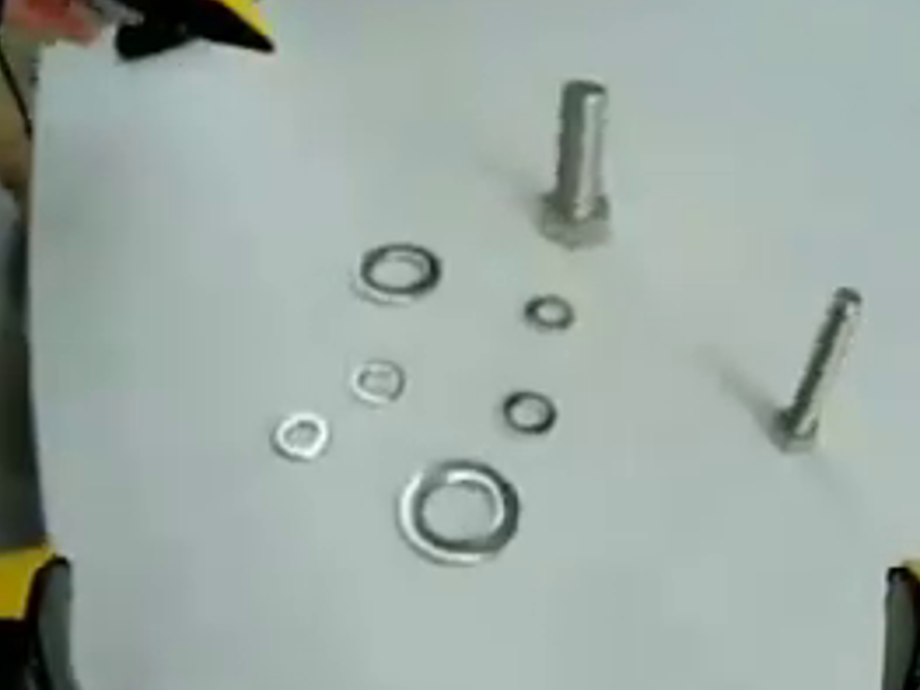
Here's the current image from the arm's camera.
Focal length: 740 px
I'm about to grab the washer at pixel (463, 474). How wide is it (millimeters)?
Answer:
about 37 mm
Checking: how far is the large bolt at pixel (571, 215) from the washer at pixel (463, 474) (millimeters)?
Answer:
about 128 mm
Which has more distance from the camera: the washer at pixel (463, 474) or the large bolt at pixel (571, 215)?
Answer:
the large bolt
